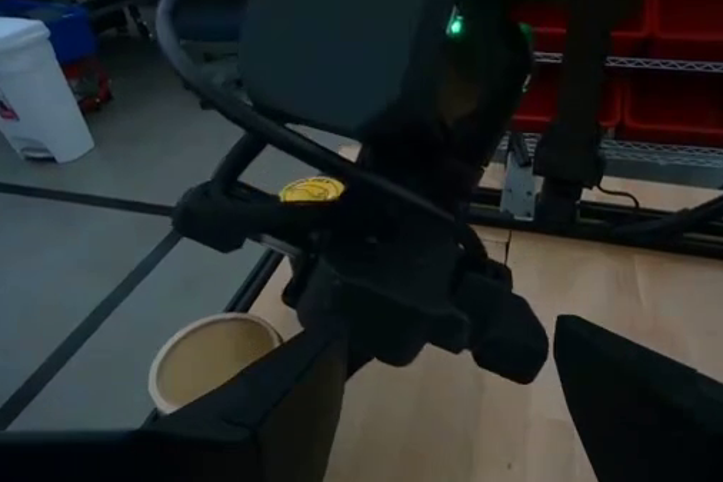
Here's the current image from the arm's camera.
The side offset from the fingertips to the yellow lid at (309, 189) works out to 8.3cm to the left.
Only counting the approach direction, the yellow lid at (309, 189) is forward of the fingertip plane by 22.3cm.
